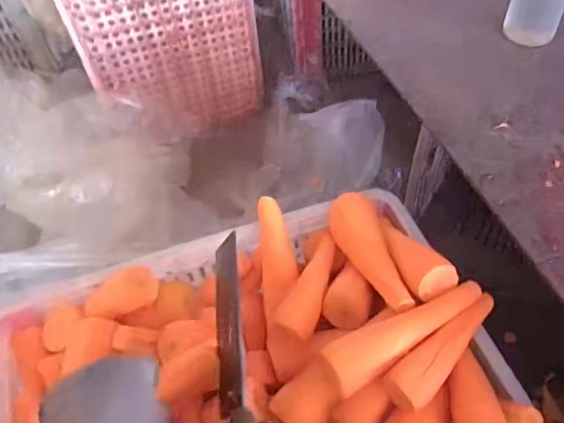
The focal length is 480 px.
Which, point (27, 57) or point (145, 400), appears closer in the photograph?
point (145, 400)

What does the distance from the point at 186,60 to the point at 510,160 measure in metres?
0.705

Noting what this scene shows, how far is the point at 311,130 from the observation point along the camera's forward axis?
1015mm

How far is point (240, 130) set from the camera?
3.535 ft

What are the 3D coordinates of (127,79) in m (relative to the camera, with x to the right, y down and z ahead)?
(-0.294, -0.258, 0.996)

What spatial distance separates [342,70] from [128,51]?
1.593 ft

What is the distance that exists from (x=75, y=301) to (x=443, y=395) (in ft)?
1.402

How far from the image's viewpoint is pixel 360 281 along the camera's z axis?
1.786ft

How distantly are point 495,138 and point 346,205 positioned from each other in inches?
8.29

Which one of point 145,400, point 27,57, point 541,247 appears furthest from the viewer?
point 27,57

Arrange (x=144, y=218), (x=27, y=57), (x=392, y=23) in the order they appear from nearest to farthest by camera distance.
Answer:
(x=392, y=23) < (x=144, y=218) < (x=27, y=57)

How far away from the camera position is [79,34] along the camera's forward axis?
903 mm

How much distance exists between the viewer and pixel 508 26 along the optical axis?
71.7 cm

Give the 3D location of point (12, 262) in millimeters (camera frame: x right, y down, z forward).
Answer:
(-425, 83, 843)

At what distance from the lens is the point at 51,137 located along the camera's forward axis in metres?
0.944

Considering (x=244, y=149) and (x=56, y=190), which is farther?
(x=244, y=149)

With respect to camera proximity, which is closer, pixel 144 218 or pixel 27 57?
pixel 144 218

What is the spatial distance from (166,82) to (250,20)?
216 mm

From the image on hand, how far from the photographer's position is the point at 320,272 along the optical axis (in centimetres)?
57.3

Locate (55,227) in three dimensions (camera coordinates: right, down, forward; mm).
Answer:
(-387, 28, 905)

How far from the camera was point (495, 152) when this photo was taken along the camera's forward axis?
1.856 feet

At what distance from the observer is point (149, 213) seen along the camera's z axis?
888 mm

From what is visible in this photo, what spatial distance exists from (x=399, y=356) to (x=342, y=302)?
96 millimetres
